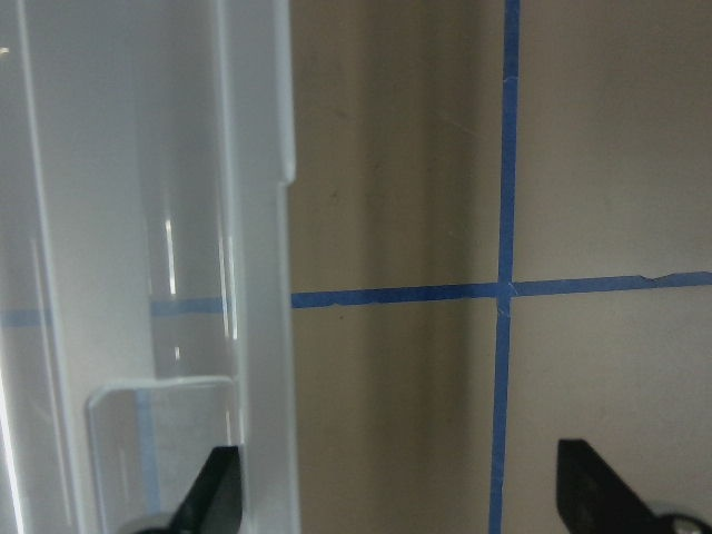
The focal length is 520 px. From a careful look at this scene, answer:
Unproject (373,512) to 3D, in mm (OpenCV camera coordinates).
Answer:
(11, 174, 367)

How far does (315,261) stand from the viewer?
328 mm

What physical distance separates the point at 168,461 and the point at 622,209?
34.7cm

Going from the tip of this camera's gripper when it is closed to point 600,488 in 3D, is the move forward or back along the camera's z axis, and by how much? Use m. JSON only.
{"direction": "back", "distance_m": 0.040}

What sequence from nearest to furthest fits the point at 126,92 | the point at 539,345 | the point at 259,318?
the point at 126,92
the point at 259,318
the point at 539,345

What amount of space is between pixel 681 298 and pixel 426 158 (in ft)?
0.713

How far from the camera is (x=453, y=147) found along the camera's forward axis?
32.9 cm

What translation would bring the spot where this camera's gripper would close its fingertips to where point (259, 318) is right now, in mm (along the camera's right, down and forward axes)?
(-74, -25, 169)

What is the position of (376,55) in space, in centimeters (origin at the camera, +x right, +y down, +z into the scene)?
(1.1, -12.7, 31.1)

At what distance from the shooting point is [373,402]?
0.352m

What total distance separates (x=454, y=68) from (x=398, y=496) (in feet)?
0.958

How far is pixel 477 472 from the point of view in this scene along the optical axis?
375 millimetres

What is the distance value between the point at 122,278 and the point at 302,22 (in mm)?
185

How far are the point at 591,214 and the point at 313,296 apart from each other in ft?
0.644

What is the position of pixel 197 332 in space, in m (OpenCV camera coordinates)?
(-0.101, 0.041, 0.324)

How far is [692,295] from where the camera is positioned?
37.6 cm

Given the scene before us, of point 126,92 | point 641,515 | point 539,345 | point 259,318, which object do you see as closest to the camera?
point 641,515

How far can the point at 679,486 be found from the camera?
40.6cm

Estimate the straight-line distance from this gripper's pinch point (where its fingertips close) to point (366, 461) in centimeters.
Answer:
21.3

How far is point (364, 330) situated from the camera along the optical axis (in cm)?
34.1

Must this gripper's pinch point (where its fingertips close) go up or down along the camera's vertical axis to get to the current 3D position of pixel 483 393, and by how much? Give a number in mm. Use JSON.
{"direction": "down", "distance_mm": 31}

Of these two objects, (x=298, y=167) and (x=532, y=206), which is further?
(x=532, y=206)

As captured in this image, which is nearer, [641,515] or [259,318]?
[641,515]

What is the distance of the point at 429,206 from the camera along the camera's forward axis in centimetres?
33.3

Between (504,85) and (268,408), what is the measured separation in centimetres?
25.8

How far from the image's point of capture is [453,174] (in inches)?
13.06

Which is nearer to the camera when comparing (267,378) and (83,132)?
(83,132)
